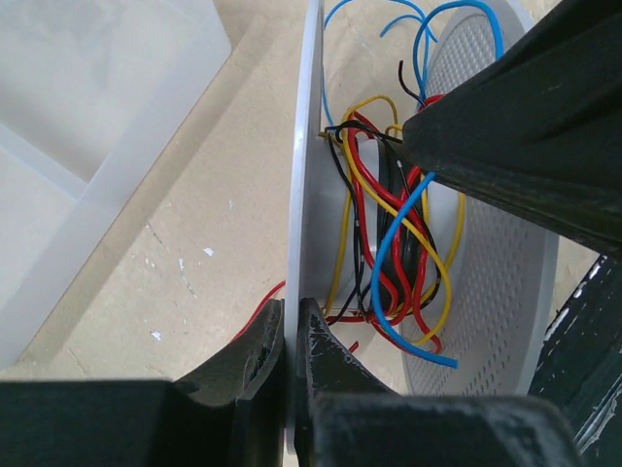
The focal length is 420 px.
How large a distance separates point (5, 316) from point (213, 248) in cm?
13.1

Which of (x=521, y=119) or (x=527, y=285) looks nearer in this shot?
(x=521, y=119)

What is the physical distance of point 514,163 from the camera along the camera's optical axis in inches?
3.27

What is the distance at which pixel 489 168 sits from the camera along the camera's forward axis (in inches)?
3.43

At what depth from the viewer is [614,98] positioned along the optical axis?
0.071m

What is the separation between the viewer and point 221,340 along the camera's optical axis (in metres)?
0.301

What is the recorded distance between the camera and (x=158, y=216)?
30.2cm

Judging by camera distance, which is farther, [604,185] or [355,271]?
[355,271]

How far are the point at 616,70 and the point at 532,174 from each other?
0.073ft

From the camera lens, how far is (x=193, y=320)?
0.988 feet

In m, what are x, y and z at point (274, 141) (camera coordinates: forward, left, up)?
(0.302, 0.026, 0.066)

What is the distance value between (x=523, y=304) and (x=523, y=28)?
78 millimetres

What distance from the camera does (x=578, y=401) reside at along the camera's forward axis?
29.3cm

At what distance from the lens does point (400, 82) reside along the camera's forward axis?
30.2 centimetres

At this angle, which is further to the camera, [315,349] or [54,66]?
[54,66]

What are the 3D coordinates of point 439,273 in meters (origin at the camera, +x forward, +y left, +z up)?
(0.156, -0.048, -0.015)

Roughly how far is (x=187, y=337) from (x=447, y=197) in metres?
0.220
